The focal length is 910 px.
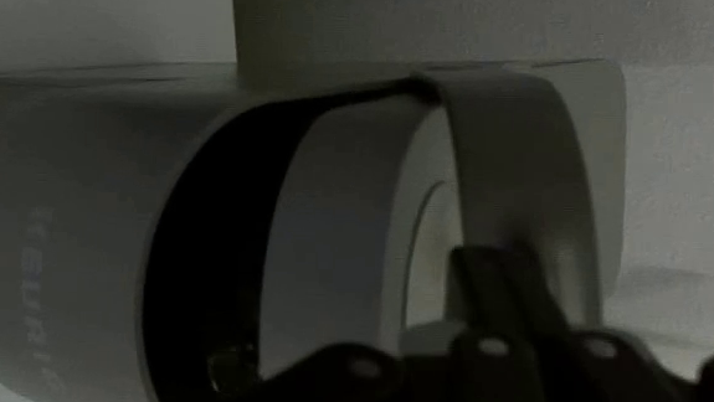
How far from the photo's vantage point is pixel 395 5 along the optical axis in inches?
30.63

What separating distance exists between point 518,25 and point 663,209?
18.0cm

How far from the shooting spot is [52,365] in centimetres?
26.5

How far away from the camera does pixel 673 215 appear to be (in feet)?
2.24

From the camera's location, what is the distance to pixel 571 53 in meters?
0.70

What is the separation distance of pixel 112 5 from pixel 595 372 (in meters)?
0.48

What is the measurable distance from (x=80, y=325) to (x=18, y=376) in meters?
0.05

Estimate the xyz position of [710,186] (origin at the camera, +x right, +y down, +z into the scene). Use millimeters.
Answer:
(255, -10, 664)

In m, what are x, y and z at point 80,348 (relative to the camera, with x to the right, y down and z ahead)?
(-0.078, 0.041, 0.254)

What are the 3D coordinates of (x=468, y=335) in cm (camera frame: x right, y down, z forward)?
(1.6, 1.9, 13.1)

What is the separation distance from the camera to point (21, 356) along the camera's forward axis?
0.27 m

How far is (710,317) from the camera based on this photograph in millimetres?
684

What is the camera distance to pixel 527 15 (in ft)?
2.34

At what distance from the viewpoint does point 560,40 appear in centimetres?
70.3

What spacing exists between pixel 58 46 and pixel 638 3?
40.5 cm

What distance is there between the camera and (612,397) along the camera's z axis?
0.376ft
